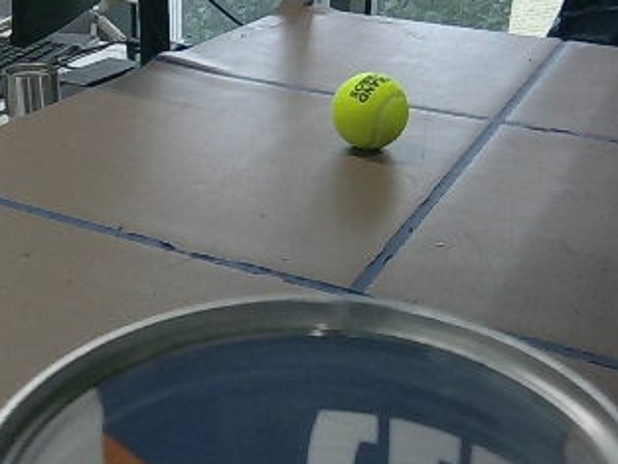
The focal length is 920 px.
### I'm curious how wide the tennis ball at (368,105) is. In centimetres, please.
~6.4 centimetres

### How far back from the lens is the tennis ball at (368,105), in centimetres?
~78.2 centimetres

